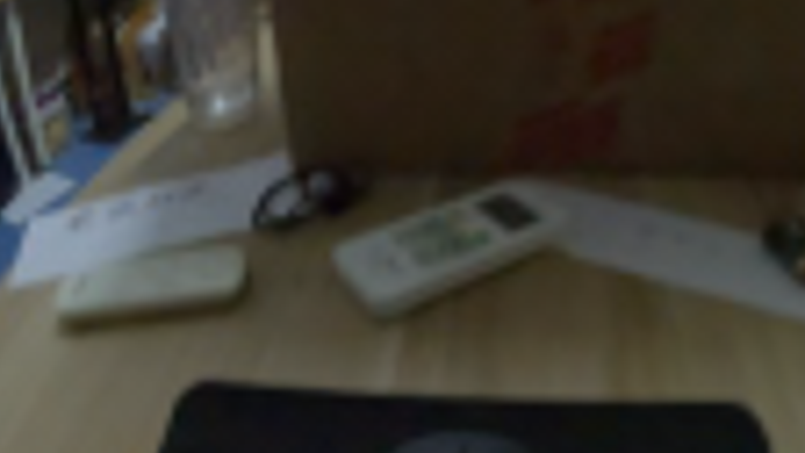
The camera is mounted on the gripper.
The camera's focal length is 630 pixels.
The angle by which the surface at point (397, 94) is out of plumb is 3°.
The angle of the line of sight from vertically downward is 57°.
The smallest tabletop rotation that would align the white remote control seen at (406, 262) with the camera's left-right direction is 30°.
